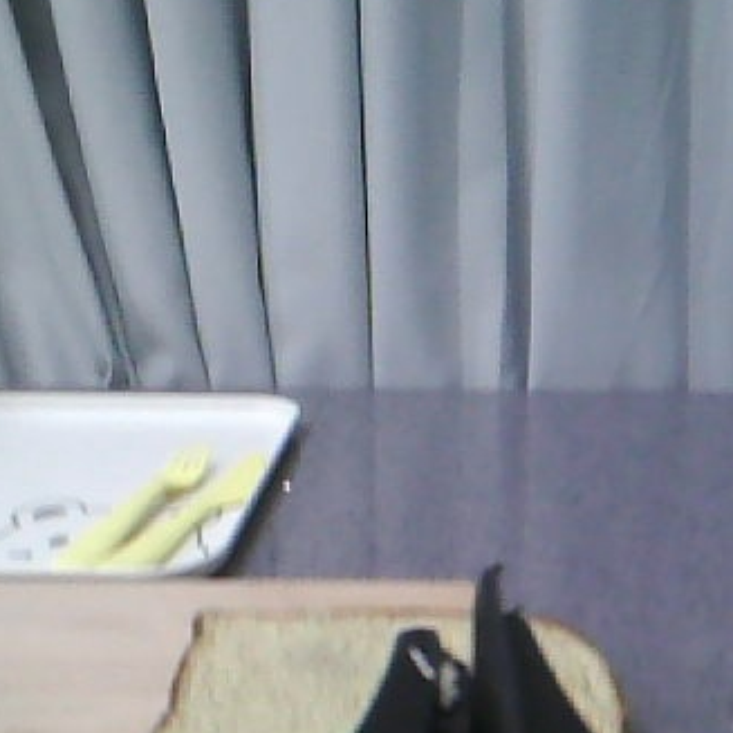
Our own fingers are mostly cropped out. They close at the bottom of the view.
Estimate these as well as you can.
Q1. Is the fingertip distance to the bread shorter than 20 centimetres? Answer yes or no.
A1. no

